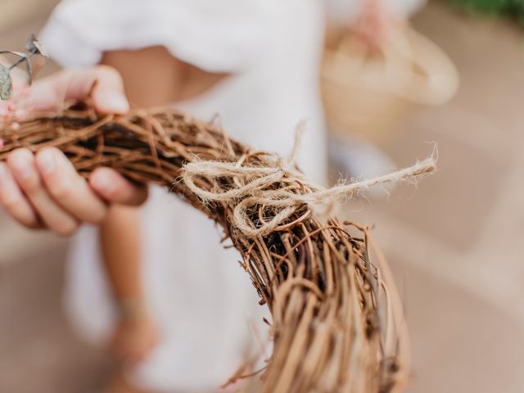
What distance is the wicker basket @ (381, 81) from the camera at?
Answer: It's about 5.2 ft away.
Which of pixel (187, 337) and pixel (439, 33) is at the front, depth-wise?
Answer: Pixel (187, 337) is nearer.
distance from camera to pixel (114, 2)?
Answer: About 3.2 ft.
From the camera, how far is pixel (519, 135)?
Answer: 6.1 ft, roughly.
